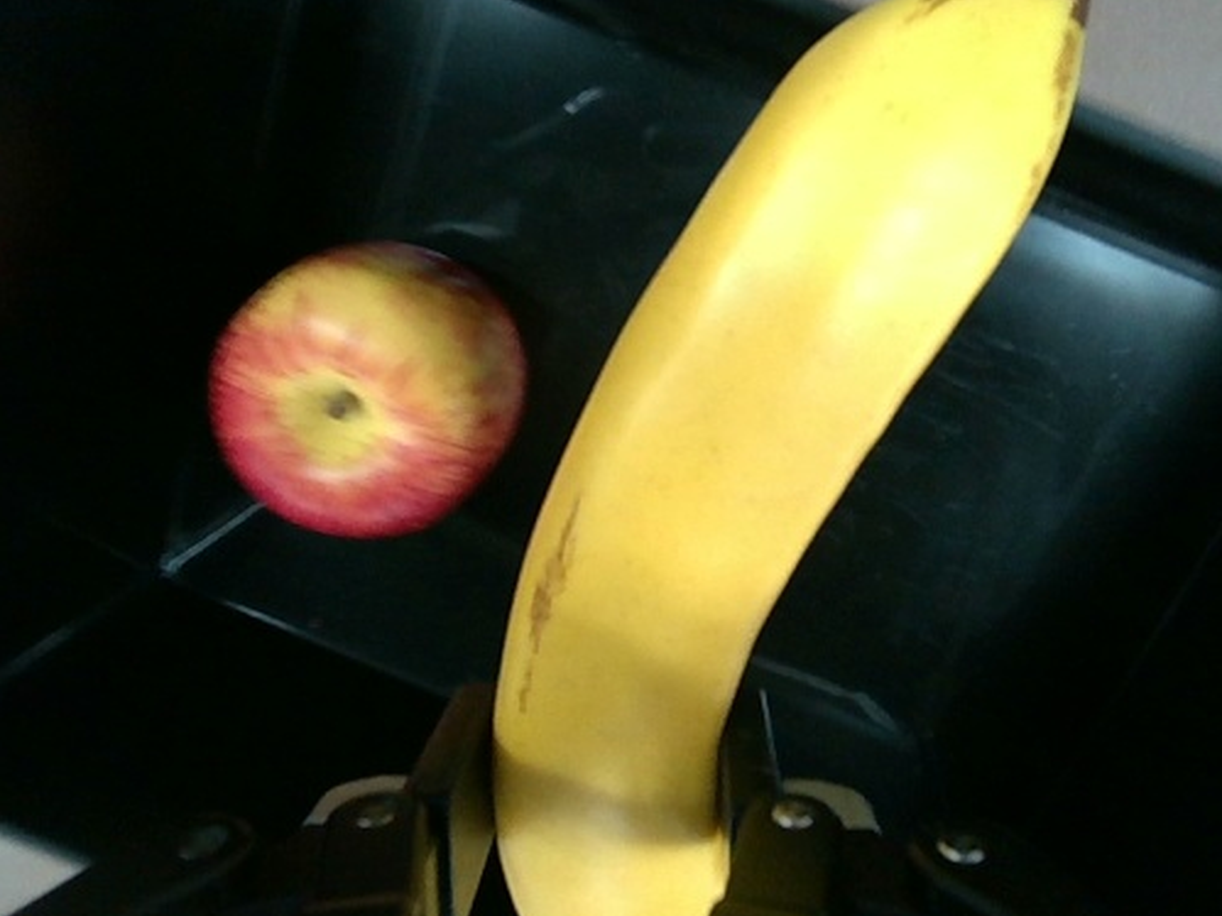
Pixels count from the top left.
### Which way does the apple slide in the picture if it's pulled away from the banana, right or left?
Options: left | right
left

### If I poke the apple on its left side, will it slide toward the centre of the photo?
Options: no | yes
yes

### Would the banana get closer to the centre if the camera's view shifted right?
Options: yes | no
yes

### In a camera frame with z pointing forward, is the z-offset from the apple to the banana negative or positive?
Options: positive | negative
negative

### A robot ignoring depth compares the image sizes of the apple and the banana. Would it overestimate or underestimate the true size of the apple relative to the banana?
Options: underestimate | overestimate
underestimate

